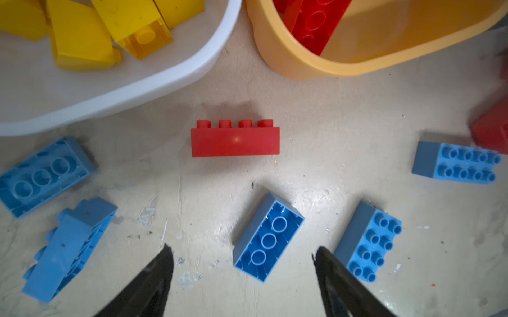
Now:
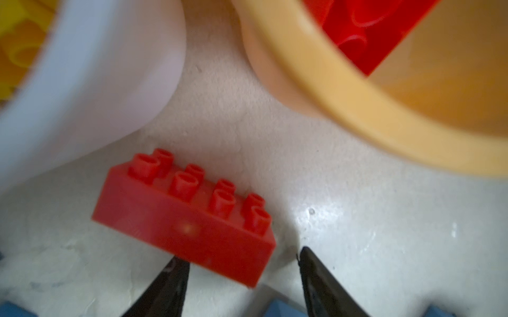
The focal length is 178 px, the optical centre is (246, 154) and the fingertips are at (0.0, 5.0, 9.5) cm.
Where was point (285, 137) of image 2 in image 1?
[275, 93]
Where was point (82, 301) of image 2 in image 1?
[147, 197]
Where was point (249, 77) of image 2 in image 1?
[255, 57]
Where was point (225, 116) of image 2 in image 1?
[241, 79]
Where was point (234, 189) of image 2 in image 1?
[251, 120]
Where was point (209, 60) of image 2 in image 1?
[232, 46]
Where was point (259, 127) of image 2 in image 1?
[260, 87]
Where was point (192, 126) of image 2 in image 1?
[222, 84]
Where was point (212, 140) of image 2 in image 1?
[233, 94]
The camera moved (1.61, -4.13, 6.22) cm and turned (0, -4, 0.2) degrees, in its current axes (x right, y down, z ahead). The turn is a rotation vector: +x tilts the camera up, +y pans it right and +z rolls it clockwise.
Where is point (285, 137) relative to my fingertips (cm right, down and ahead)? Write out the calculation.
In image 1: (275, 93)
Lens distortion: small, but non-square pixels can throw off triangulation
Depth ≈ 8.9 cm
Right of the camera = (x - centre x) · depth / focal length = (285 - 246) · 8.9 / 178 = 2.0 cm
Down from the camera = (y - centre y) · depth / focal length = (137 - 154) · 8.9 / 178 = -0.9 cm
From the fingertips = (right, down, depth) - fingertips = (2.0, -0.9, 8.9) - (0.0, 5.0, 9.5) = (2.0, -5.9, -0.6) cm
If I closed now, would that point be between the fingertips? no
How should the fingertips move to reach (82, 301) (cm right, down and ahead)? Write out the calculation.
In image 1: (147, 197)
Lens distortion: small
With the camera's turn undone = (147, 197) rotated by (0, 4, -0.2) degrees = (163, 196)
Disparity in y = 196 - 301 = -105 px
Pixels from centre = 196 - 154 = 42 px
Depth = (focal length · move down - pixels from centre · move ahead) / disparity = (178 · (-4.13) - 42 · 6.22) / (-105) = (-735.14 - 261.24) / (-105) = -996.38 / (-105) = 9.5 cm
Right of the camera ≈ -8.8 cm
Down from the camera ≈ 7.4 cm
From the fingertips = (right, down, depth) - fingertips = (-8.8, 7.4, 9.5) - (0.0, 5.0, 9.5) = (-8.8, 2.4, 0.0) cm
If I closed now, would that point be between the fingertips? no
